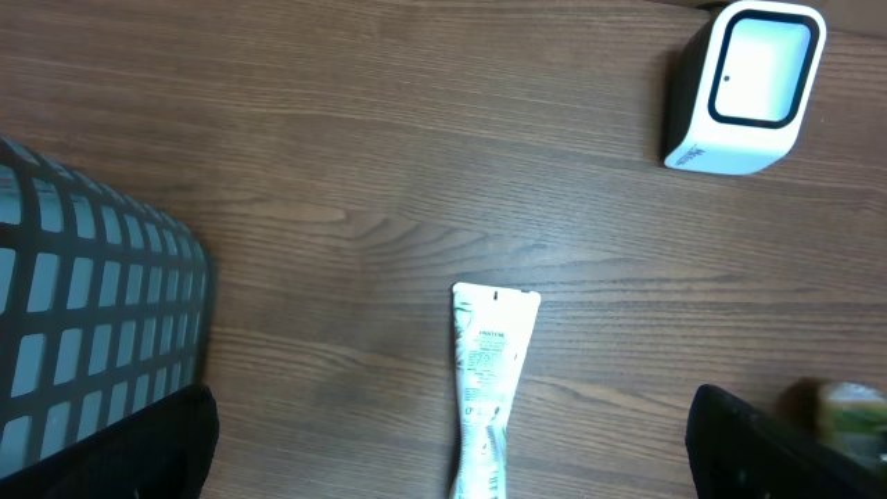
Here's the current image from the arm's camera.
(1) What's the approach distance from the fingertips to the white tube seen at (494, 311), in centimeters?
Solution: 25.9
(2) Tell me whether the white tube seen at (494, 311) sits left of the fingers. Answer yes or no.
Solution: no
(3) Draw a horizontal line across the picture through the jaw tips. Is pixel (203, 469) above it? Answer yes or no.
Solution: no
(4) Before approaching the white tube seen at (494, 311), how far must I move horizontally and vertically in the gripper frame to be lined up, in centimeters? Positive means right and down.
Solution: [4.2, 14.7]
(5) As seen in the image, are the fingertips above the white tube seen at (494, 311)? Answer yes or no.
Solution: no
